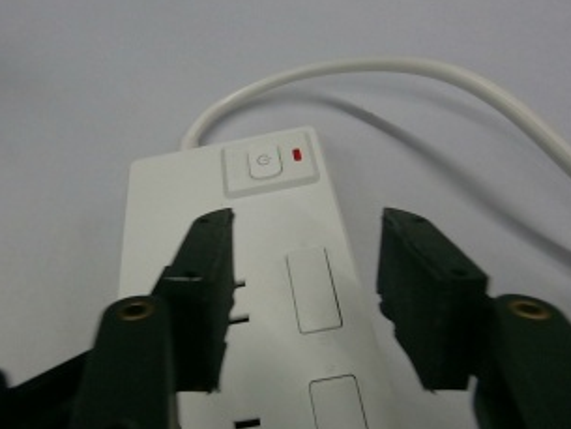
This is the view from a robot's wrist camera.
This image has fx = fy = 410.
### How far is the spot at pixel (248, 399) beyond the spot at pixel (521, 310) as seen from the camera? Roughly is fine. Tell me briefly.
About 5 centimeters.

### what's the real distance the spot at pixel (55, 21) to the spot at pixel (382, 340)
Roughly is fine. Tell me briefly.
Roughly 33 centimeters.

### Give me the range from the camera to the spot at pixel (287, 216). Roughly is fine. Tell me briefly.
Roughly 15 centimeters from the viewpoint.

